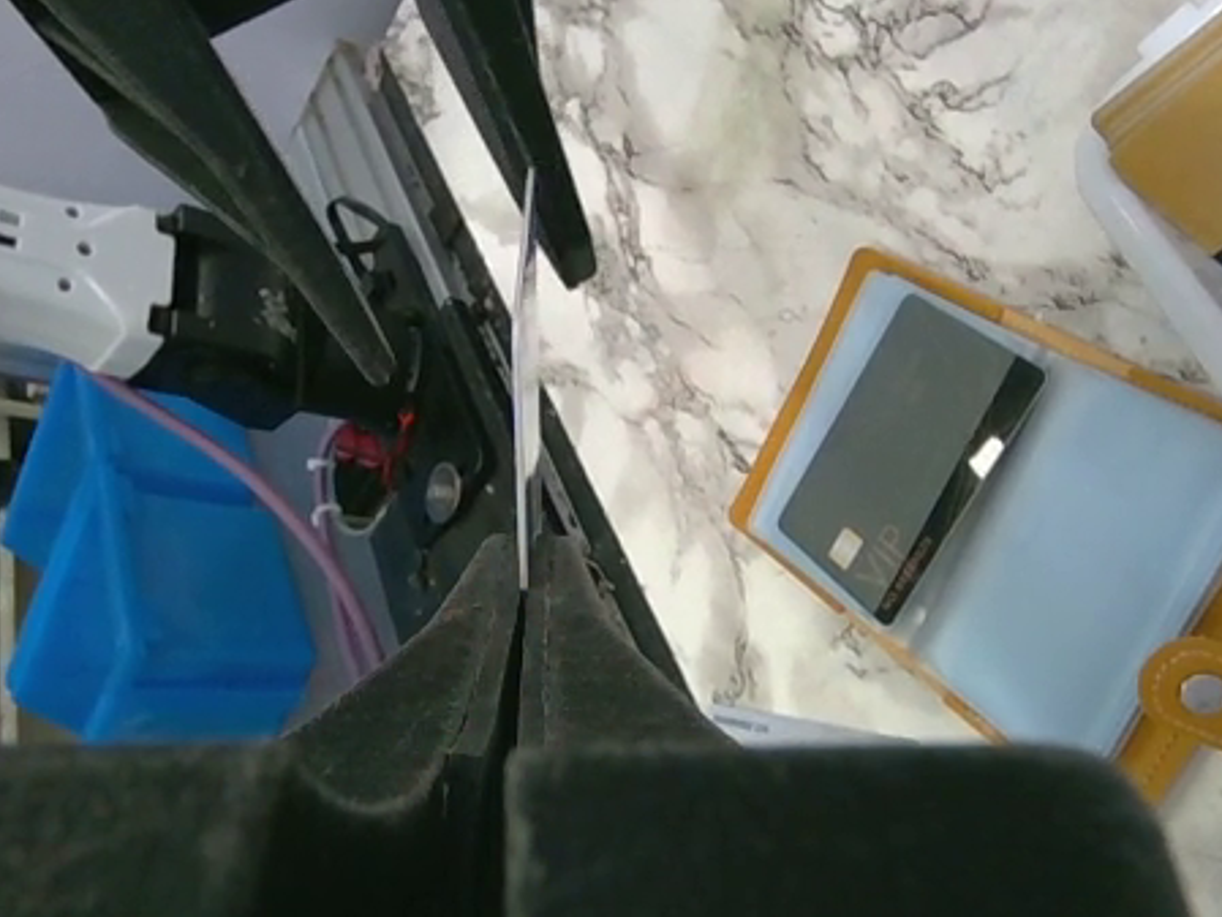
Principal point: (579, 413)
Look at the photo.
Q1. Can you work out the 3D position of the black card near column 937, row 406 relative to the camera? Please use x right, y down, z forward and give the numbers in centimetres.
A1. (10.3, -0.2, 30.6)

